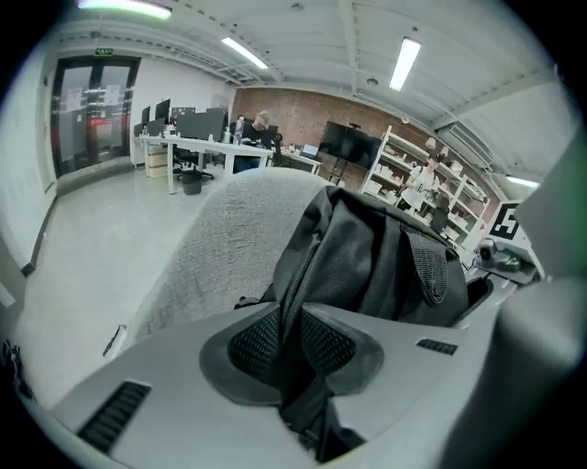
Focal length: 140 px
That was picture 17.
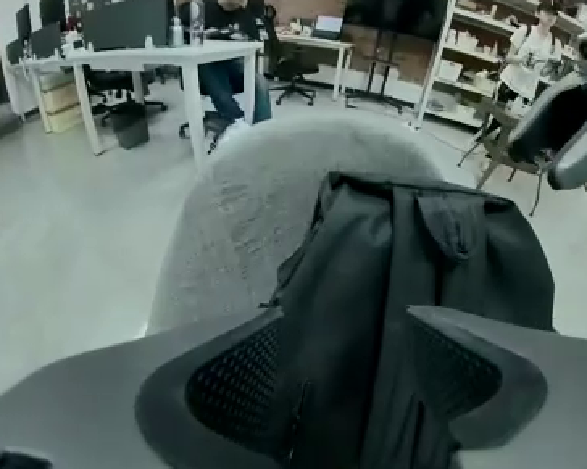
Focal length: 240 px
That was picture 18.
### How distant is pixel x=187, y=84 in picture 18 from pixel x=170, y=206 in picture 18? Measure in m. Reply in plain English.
The distance of pixel x=170, y=206 in picture 18 from pixel x=187, y=84 in picture 18 is about 0.66 m.

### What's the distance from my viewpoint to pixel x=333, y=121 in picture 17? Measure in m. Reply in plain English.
Seen from the camera, pixel x=333, y=121 in picture 17 lies at a depth of 2.73 m.

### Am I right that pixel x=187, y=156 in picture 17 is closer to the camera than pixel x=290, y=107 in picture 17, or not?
Yes

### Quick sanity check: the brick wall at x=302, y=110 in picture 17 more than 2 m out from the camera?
Yes

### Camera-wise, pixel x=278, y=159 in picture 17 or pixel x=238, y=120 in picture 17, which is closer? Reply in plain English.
Of pixel x=278, y=159 in picture 17 and pixel x=238, y=120 in picture 17, the shallower in depth is pixel x=238, y=120 in picture 17.

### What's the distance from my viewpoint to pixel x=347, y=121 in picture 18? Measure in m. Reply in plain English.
From where the picture was taken, pixel x=347, y=121 in picture 18 is about 0.21 m away.

